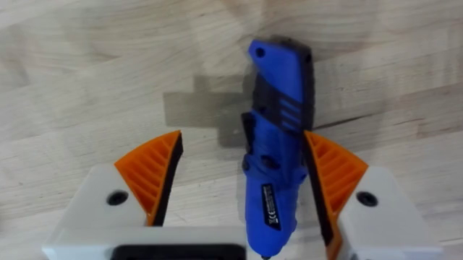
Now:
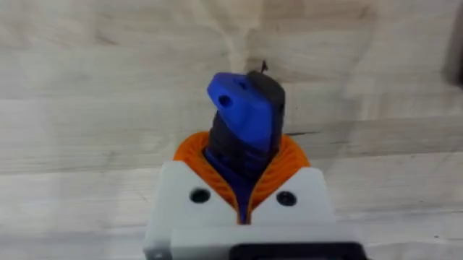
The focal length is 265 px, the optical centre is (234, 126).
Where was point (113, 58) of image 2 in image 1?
[116, 73]
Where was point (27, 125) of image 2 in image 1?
[52, 159]
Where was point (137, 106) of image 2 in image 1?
[154, 121]
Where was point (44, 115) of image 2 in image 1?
[65, 147]
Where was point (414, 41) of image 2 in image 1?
out of view
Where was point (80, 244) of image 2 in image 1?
out of view
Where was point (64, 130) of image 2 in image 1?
[88, 159]
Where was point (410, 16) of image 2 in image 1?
out of view
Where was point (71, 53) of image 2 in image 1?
[73, 76]
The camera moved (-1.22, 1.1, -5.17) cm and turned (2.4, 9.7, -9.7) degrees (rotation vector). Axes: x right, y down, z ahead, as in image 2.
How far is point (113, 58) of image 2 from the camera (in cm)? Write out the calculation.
Same point in image 1: (116, 73)
Lens distortion: small
Without the rotation = (116, 73) rotated by (-2.4, -9.7, 9.7) degrees = (70, 55)
Disparity in x = 70 − 113 = -43 px
Pixels from centre = 70 − 234 = -164 px
Depth = (focal length × move right − pixels from centre × move ahead) ÷ disparity = (265 × (-1.22) − (-164) × (-5.17)) ÷ (-43) = (-323.3 − 847.88) ÷ (-43) = -1171.18 ÷ (-43) = 27.2 cm
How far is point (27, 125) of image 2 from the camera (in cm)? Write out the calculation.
Same point in image 1: (52, 159)
Lens distortion: small
Without the rotation = (52, 159) rotated by (-2.4, -9.7, 9.7) degrees = (-29, 136)
Disparity in x = -29 − 27 = -56 px
Pixels from centre = -29 − 234 = -263 px
Depth = (focal length × move right − pixels from centre × move ahead) ÷ disparity = (265 × (-1.22) − (-263) × (-5.17)) ÷ (-56) = (-323.3 − 1359.71) ÷ (-56) = -1683.01 ÷ (-56) = 30.1 cm
